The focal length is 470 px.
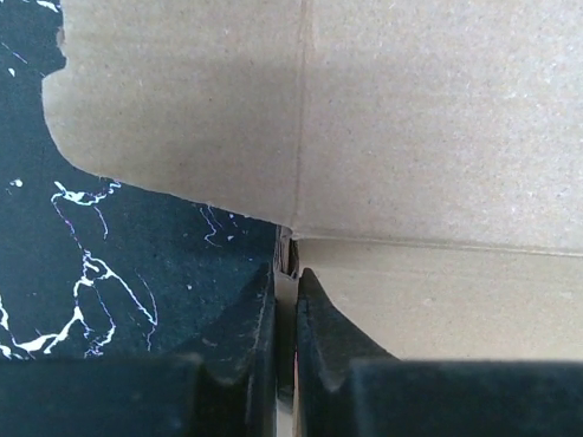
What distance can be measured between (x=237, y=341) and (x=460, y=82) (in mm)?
66

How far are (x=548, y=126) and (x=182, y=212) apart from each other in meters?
0.11

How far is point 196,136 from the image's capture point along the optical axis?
0.305 feet

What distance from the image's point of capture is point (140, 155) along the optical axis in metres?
0.09

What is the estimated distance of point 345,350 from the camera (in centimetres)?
8.0

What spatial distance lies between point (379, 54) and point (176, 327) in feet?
0.47

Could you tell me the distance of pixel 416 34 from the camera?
0.289 ft

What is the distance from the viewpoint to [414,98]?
3.62 inches

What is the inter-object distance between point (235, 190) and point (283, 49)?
1.19 inches

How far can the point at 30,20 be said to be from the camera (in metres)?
0.13

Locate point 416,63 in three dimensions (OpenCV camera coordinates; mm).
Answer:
(24, -30, 90)

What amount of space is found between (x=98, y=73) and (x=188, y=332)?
130 millimetres

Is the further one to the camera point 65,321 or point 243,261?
point 65,321

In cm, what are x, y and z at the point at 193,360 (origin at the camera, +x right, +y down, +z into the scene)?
(-0.7, 1.1, 3.4)

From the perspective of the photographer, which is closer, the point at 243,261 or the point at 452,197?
the point at 452,197

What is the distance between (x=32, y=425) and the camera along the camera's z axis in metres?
0.03

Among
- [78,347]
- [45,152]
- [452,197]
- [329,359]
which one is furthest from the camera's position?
[78,347]

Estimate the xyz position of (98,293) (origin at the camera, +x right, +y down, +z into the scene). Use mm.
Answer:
(-77, 30, 185)

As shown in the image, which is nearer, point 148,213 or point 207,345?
point 207,345

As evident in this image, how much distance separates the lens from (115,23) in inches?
3.30

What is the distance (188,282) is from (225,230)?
0.03 m

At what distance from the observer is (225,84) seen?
9.0 centimetres

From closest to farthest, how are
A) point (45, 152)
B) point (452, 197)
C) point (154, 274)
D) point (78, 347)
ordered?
point (452, 197) < point (45, 152) < point (154, 274) < point (78, 347)
